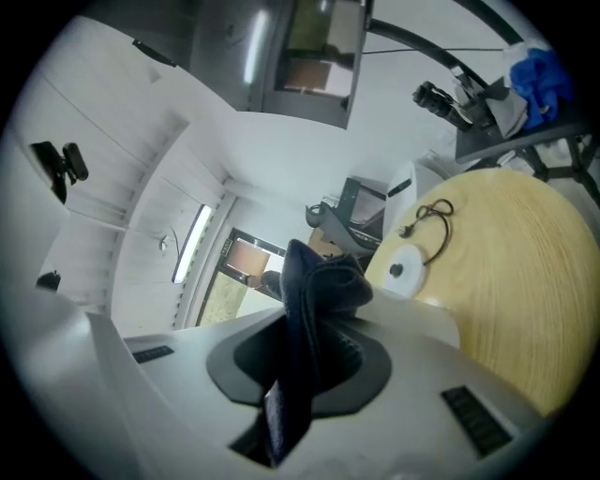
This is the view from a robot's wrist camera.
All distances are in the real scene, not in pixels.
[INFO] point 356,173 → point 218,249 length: 2728 millimeters.
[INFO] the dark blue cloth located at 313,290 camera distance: 96 millimeters.
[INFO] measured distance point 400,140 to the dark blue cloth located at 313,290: 1070 millimeters.
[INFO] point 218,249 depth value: 2594 millimeters.
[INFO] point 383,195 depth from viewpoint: 1245 millimeters.
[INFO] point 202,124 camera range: 1104 millimeters.
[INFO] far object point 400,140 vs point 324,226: Point 324,226.
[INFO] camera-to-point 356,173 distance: 1164 millimeters.
